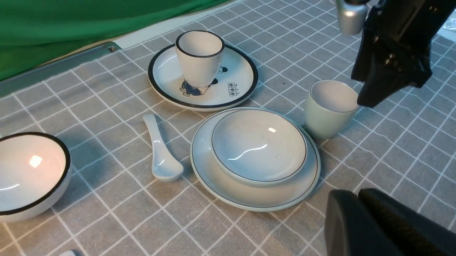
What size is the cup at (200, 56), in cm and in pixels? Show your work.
Physical size ≈ 9.3 cm
Opposite edges: (200, 30), (200, 88)
Size in the image = 88 - 30 = 58 px
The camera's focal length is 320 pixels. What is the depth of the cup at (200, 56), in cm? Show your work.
Distance = focal length * physical size / size in the image = 320 * 9.3 / 58 = 51.3 cm
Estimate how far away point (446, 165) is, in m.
0.495
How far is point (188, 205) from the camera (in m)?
0.407
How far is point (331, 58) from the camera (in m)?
0.661
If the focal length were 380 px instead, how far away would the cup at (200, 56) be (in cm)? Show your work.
Distance = focal length * physical size / size in the image = 380 * 9.3 / 58 = 60.9 cm
